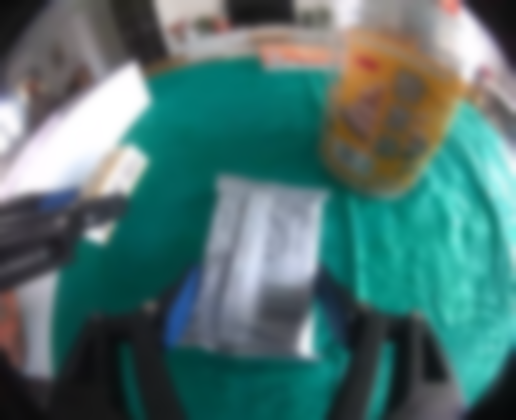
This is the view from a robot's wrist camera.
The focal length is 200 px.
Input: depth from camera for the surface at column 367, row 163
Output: around 0.120 metres
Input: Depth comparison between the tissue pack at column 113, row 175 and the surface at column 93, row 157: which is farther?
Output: the surface at column 93, row 157
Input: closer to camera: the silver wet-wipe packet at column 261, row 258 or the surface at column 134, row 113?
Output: the silver wet-wipe packet at column 261, row 258
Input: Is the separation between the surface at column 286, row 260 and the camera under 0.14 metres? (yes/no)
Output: yes
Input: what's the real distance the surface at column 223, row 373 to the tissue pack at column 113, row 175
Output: around 0.159 metres
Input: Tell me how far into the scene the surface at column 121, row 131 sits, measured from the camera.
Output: around 0.259 metres
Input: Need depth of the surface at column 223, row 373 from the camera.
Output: around 0.095 metres
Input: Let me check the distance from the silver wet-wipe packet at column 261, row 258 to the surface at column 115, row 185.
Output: around 0.119 metres
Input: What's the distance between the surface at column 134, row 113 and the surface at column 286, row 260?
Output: around 0.369 metres
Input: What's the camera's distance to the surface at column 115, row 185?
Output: around 0.123 metres
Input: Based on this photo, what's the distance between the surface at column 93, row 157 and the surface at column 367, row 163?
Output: around 0.326 metres
